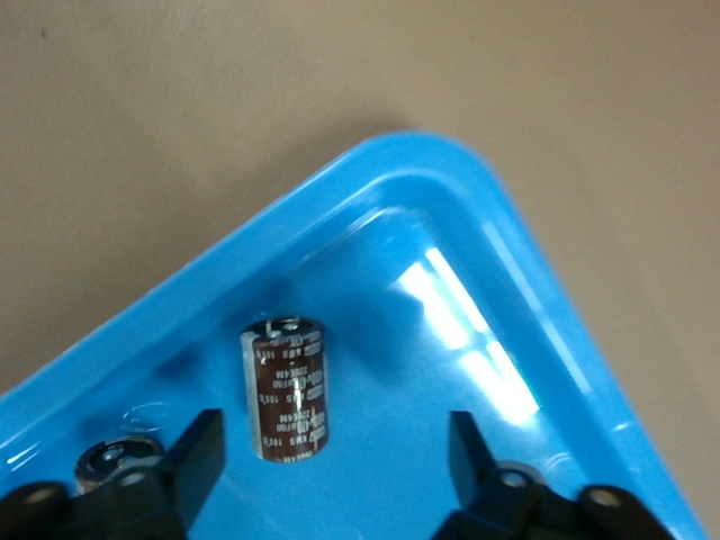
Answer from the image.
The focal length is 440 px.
Is the brown electrolytic capacitor leftwards compared to the claw? Format: JSON Answer: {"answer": true}
In the wrist camera's image, what's the vertical gap between the brown electrolytic capacitor and the gripper's pointing direction? (in inches) Format: JSON Positive means up. Answer: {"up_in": 1.0}
